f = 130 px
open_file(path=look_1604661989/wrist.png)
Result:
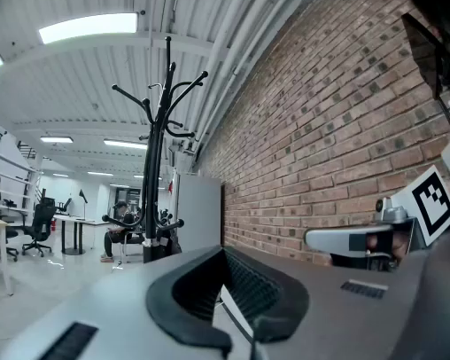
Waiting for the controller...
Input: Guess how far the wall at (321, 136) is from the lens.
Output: The camera is 0.55 m from the wall at (321, 136).
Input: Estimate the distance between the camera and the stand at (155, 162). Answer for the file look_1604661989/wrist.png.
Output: The camera is 0.40 m from the stand at (155, 162).
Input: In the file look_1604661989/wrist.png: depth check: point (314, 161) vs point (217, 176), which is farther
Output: Point (217, 176) is further away.
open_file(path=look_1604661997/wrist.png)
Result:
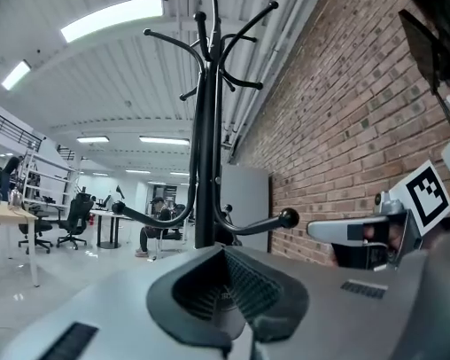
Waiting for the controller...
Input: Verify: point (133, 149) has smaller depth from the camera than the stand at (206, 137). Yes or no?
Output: no
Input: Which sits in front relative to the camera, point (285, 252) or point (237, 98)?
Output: It looks like point (285, 252) is nearer.
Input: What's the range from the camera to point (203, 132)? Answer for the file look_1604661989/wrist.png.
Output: Estimated at 2.42 m.
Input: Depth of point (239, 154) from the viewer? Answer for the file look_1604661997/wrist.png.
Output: Its depth is about 3.21 m.
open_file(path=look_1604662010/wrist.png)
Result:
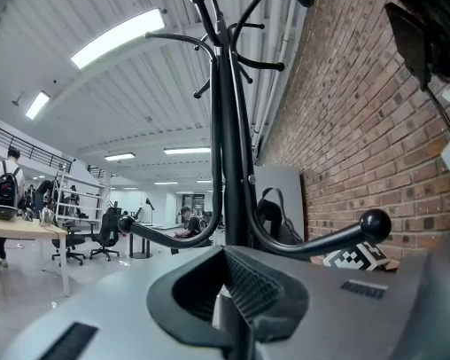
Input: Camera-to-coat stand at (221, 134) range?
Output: Around 0.17 m.
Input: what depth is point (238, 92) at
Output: The depth is 0.17 m.
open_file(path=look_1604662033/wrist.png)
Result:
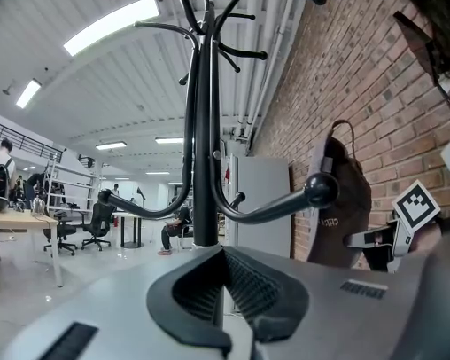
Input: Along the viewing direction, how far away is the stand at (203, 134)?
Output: I'd estimate 0.17 m.
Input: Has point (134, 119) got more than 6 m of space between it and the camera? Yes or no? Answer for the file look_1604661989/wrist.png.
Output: no
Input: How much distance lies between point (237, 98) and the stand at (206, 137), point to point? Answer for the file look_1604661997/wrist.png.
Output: I get 1.93 m.
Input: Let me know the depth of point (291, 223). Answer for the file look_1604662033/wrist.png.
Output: That's 1.21 m.
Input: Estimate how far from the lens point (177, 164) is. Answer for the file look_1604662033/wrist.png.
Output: That's 3.92 m.
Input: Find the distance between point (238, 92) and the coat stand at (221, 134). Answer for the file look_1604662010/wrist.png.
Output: Estimated: 0.07 m.
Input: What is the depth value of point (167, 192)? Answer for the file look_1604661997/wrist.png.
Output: I'd estimate 3.89 m.
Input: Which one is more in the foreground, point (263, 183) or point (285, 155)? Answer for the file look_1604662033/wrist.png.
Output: I'd say point (263, 183).
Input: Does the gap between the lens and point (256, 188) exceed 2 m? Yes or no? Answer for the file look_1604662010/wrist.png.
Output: no
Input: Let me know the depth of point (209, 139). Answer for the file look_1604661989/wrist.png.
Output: I'd estimate 2.81 m.
